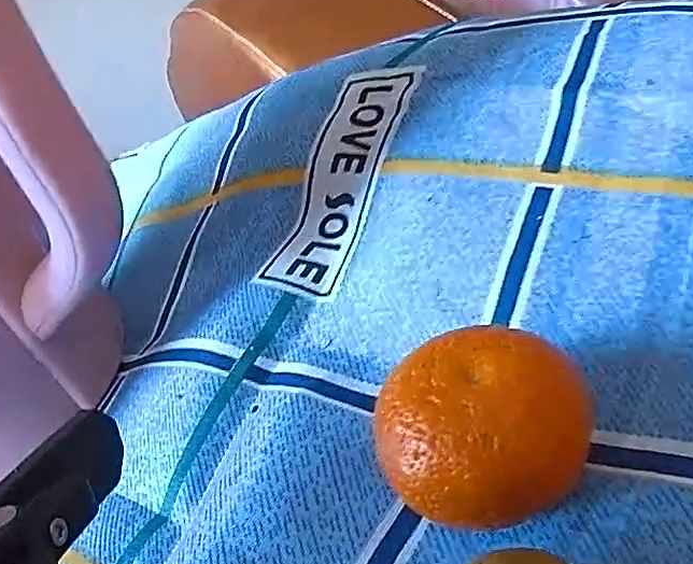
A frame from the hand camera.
Pixel (518, 281) is how far from the camera? I need it in cm. 18.2 centimeters
Next: pixel (231, 250) or pixel (510, 249), which is closer to the camera? Pixel (510, 249)
Pixel (98, 164) or pixel (334, 83), which one's closer? Pixel (98, 164)
the depth at pixel (573, 537)? I need it in cm. 12.7 centimeters
From where this photo was taken, how far away is pixel (471, 494)? I need it in cm. 12.3 centimeters
